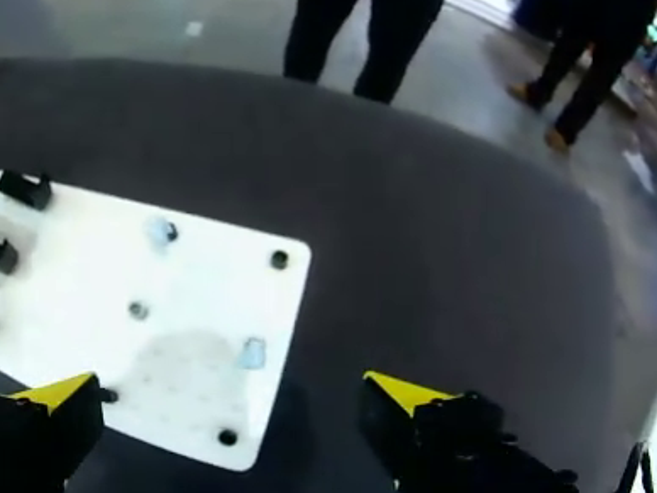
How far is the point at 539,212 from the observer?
12.66 inches

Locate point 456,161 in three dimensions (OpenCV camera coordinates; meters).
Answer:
(0.126, -0.080, 0.326)

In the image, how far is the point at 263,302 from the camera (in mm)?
228

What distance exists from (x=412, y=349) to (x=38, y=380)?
26.2 cm

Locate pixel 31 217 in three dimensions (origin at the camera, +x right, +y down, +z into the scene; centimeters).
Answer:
(-23.3, -2.5, 21.4)

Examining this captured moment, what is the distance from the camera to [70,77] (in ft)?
0.95

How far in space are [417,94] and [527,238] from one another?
1.39 meters

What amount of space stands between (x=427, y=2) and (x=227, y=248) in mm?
747

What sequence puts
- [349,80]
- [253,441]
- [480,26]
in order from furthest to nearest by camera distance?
[480,26], [349,80], [253,441]

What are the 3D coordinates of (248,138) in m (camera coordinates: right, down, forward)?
(-0.066, -0.093, 0.292)

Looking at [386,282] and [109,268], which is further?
[386,282]

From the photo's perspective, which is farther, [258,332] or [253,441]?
[258,332]

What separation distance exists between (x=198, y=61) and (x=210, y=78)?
1.30 meters

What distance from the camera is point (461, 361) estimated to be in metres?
0.24

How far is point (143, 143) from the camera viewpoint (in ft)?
0.88

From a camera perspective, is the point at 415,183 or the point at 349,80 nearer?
the point at 415,183

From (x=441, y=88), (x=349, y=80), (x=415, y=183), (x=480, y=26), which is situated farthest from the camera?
(x=480, y=26)

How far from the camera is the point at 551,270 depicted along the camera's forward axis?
0.30 m

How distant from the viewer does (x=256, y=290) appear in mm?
230

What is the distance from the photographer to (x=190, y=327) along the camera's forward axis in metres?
0.21

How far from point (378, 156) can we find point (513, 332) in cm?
18.9

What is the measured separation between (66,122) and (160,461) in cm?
31.3

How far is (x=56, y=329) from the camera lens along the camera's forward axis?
7.37 inches
